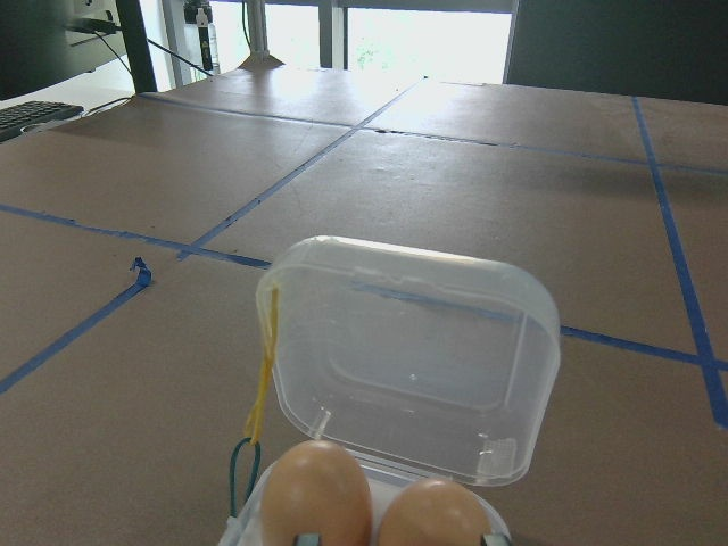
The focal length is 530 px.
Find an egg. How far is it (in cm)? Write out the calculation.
Location: (316, 486)
Edge pixels: (263, 493), (369, 493)
Size in the image = 369 − 263 = 106 px
Actual size ≈ 3.8 cm
Depth = focal length × actual size ÷ size in the image = 530 × 3.8 ÷ 106 = 19.0 cm
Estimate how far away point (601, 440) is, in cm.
28.4
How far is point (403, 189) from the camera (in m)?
0.587
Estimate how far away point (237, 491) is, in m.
0.254
